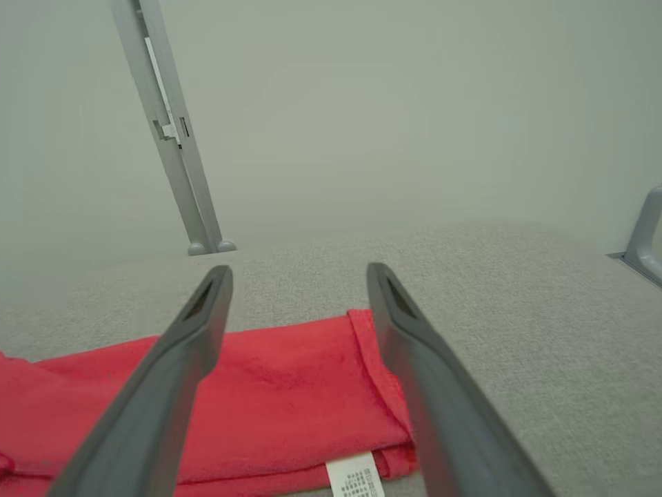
What's the camera's distance to the spot at pixel (21,70)?
Answer:
around 529 mm
What's the camera's distance to the spot at pixel (626,475)?
Answer:
around 193 mm
What's the camera's distance to the spot at pixel (647,325)?
Answer:
around 292 mm
What's the camera's distance to the spot at pixel (34,384)?
Answer:
around 217 mm
What's the camera's distance to the spot at pixel (445,307)?
Answer:
around 311 mm
